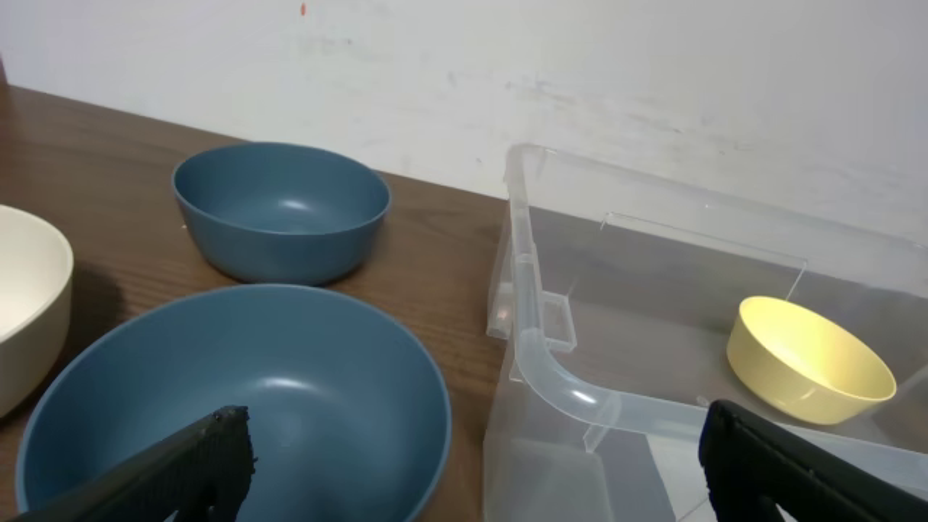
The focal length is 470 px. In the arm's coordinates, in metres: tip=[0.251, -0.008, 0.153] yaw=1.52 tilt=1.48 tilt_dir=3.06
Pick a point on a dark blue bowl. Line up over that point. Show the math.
Dark blue bowl: pixel (322, 412)
Going straight down, the gripper lands: below the image
Offset right in the image ≈ -0.044 m
Offset up in the image ≈ 0.125 m
Image right, in the arm's axes = (cos(yaw), sin(yaw)) = (cos(1.52), sin(1.52)) = (0.051, 0.999)
Image up, in the arm's axes = (-sin(yaw), cos(yaw)) = (-0.999, 0.051)
Move = offset right · image right + offset up · image up = -0.044 · (0.051, 0.999) + 0.125 · (-0.999, 0.051) = (-0.127, -0.038) m
New position = tip + move = (0.251, -0.008) + (-0.127, -0.038) = (0.124, -0.046) m
Length of the move = √((-0.127)² + (-0.038)²) = 0.133 m
Lined up already (within 0.02 m)? 0.133 ≥ 0.02, so no
